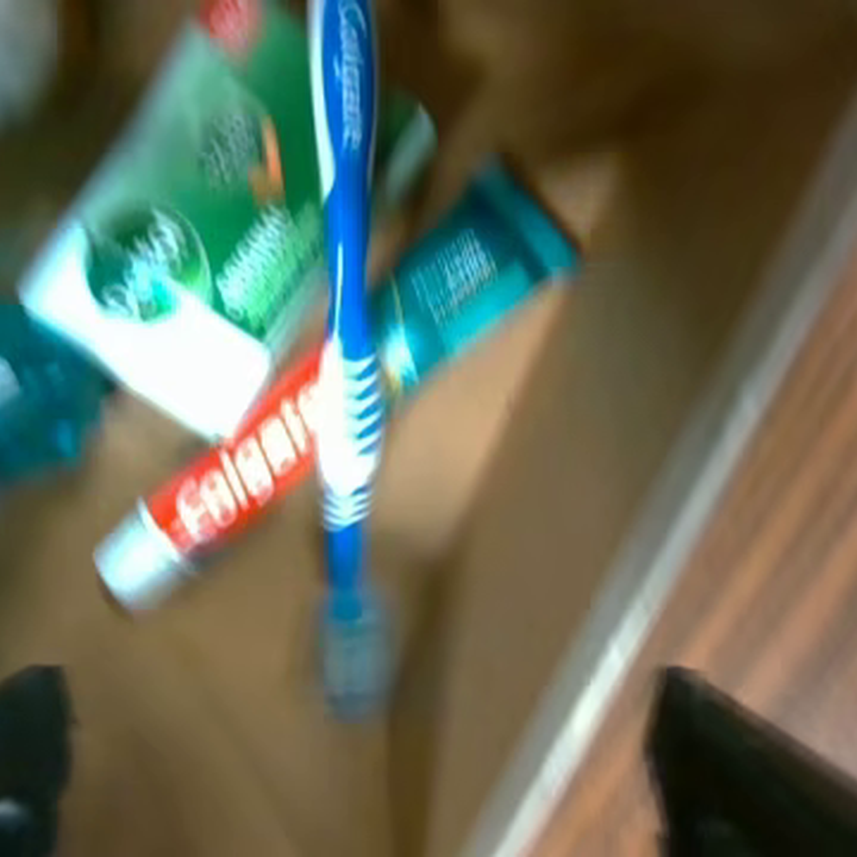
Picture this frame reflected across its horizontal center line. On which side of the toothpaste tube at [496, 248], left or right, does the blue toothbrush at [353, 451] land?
left

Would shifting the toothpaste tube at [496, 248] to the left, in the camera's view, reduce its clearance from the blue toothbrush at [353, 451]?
yes

